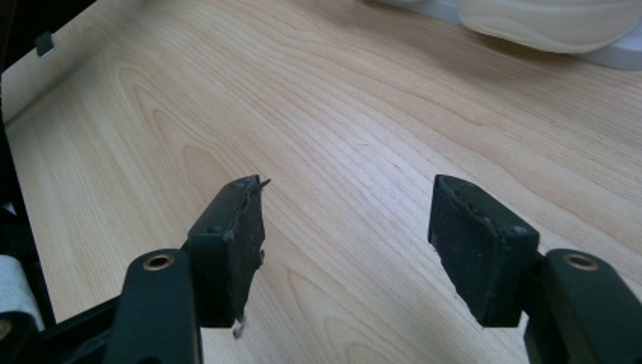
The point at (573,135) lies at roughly 16 cm from the camera.
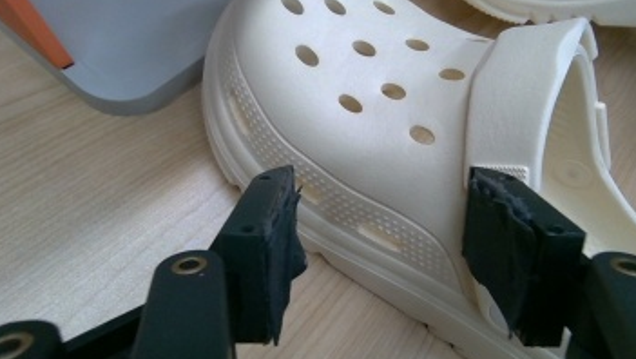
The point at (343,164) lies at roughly 14 cm from the camera.
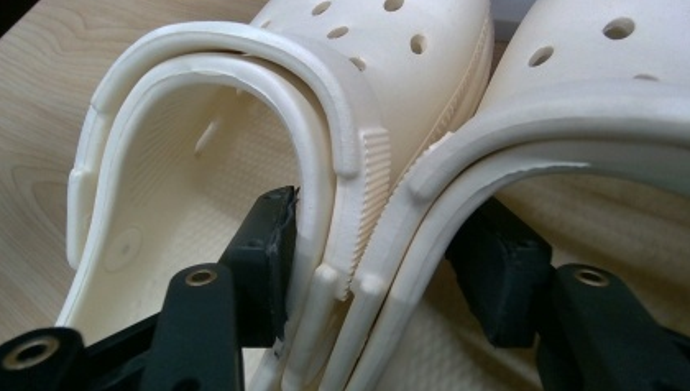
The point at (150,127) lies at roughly 10 cm from the camera.
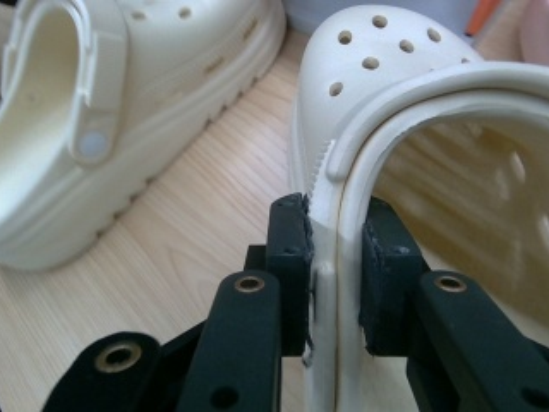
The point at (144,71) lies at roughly 22 cm from the camera.
